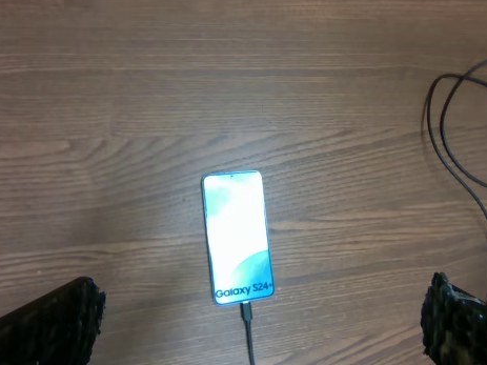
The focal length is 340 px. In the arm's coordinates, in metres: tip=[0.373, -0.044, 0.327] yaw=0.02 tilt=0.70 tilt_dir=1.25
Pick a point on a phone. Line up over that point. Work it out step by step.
Phone: at (237, 229)
Spot straight below the gripper: (189, 255)
Error right in the picture ≈ 0.056 m
Error up in the picture ≈ 0.031 m
Picture right, in the arm's axes = (cos(yaw), sin(yaw)) = (cos(0.02), sin(0.02)) = (1.000, 0.020)
Picture up, in the arm's axes = (-sin(yaw), cos(yaw)) = (-0.020, 1.000)
Move = error right × picture right + error up × picture up = 0.056 × (1.000, 0.020) + 0.031 × (-0.020, 1.000) = (0.055, 0.032) m
Target = tip + move = (0.373, -0.044) + (0.055, 0.032) = (0.428, -0.012) m
Length of the move = √(0.055² + 0.032²) = 0.064 m
Lined up to begin with (within 0.02 m)? 0.064 ≥ 0.02, so no
